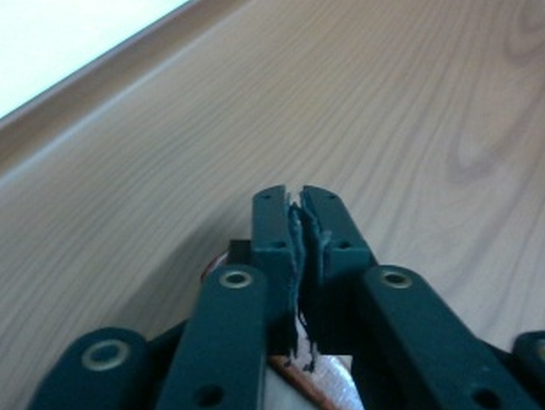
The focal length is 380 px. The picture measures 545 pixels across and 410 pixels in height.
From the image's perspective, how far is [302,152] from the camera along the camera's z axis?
14.0 cm

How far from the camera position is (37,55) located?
0.420ft

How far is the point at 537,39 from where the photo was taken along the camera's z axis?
0.23 m

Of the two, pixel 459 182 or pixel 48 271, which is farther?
pixel 459 182

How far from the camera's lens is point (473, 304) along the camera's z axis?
5.22 inches

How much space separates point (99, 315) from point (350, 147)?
10.4 cm

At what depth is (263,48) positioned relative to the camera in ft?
0.52

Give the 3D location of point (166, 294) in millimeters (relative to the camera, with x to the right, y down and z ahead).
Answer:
(-29, 25, 104)

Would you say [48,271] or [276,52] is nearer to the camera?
[48,271]

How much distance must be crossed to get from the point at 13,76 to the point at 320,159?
0.11m

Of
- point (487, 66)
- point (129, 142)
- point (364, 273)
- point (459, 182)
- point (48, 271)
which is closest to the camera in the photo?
point (364, 273)

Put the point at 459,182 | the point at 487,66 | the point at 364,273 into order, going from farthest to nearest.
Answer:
1. the point at 487,66
2. the point at 459,182
3. the point at 364,273

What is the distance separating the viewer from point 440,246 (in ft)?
0.46

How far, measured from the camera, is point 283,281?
3.04 inches

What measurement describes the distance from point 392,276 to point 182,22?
0.12m

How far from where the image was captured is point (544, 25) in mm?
241

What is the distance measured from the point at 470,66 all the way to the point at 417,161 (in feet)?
0.26

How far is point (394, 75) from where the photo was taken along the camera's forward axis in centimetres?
17.6

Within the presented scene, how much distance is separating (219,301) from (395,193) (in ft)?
0.33

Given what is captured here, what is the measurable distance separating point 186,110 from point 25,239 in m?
0.07

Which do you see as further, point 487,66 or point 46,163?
point 487,66

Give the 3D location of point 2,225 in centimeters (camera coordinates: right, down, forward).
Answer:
(-7.2, 0.5, 9.9)

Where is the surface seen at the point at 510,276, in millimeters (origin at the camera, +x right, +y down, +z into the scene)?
(88, 26, 143)
